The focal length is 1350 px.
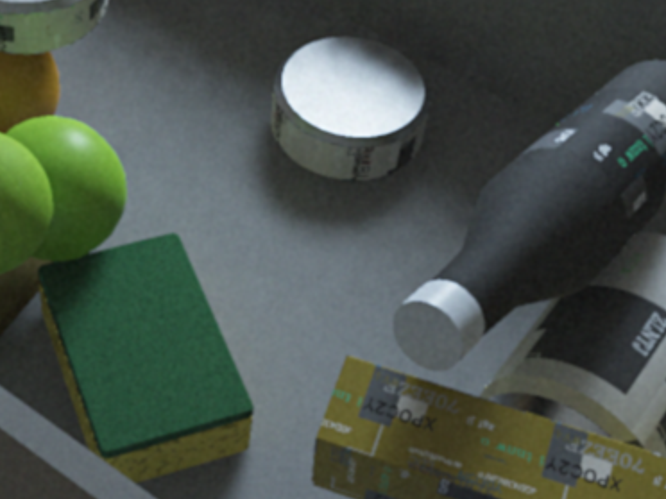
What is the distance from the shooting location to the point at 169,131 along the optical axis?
2.440 ft

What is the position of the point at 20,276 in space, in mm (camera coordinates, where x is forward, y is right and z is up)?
(657, -153, -13)

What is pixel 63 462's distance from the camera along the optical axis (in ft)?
1.56

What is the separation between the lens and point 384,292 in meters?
0.69

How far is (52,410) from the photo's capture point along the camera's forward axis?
623 millimetres

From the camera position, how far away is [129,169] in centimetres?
72.3

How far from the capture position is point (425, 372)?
66.0cm

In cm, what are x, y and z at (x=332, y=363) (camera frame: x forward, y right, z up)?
(65.7, -0.1, -5.5)

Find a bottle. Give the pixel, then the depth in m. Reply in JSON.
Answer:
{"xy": [564, 208], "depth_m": 0.553}

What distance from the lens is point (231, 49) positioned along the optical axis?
791 mm

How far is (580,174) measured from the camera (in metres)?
0.57
